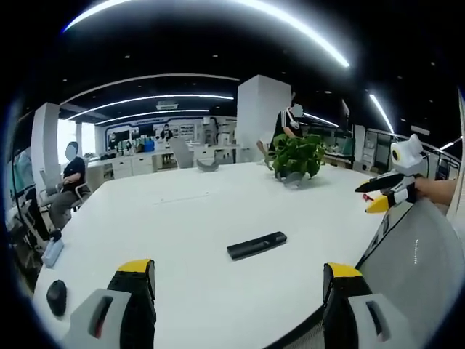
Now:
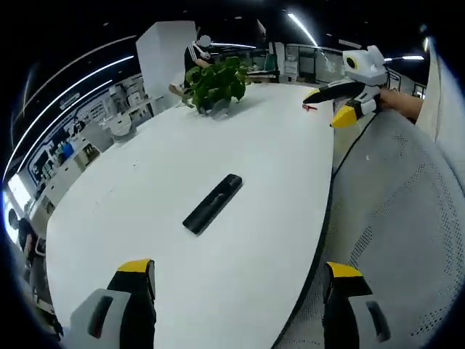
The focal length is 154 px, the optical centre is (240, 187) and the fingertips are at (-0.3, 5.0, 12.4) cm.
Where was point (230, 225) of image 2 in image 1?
[262, 266]
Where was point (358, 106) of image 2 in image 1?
[391, 195]
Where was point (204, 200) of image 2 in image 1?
[251, 240]
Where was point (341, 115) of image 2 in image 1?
[375, 202]
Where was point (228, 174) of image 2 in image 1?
[277, 231]
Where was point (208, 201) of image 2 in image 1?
[254, 242]
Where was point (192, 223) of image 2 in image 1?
[234, 250]
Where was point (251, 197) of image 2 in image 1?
[289, 253]
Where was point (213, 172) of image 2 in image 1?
[268, 225]
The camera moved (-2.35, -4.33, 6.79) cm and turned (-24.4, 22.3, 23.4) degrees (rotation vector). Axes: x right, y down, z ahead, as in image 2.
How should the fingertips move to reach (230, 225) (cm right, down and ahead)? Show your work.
Match in image 1: (262, 266)
Lens distortion: too large to triangulate
Depth by eye ≈ 26.3 cm
Right of the camera ≈ -1.7 cm
Down from the camera ≈ 6.7 cm
From the fingertips = (right, down, depth) - fingertips = (-1.7, 6.7, 26.3) - (-0.3, 5.0, 12.4) = (-1.4, 1.7, 13.9) cm
Between the fingers? no
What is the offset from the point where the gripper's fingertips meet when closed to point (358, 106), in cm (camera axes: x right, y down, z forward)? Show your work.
Match in image 1: (391, 195)
Lens distortion: too large to triangulate
Depth by eye ≈ 16.5 cm
Right of the camera ≈ 18.9 cm
Down from the camera ≈ -13.0 cm
From the fingertips = (right, down, depth) - fingertips = (18.9, -13.0, 16.5) - (-0.3, 5.0, 12.4) = (19.2, -18.0, 4.1) cm
Between the fingers? no
